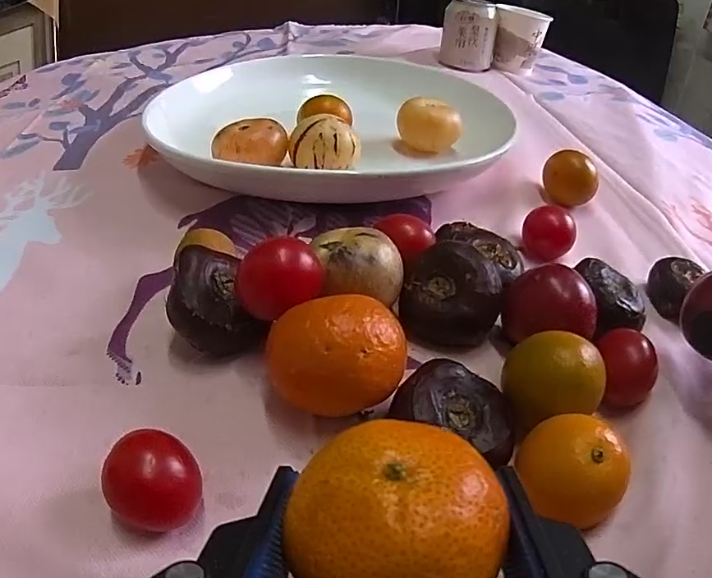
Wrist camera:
Operator: Depth of point (343, 376) from the viewer?
Robot: 0.147 meters
Operator: I'd like the distance from the camera to point (395, 536).
Robot: 0.079 meters
Operator: Which is the closer of the two, point (181, 435) or point (473, 202)?
Robot: Point (181, 435)
Operator: Depth reading at point (245, 534)?
Robot: 0.084 meters
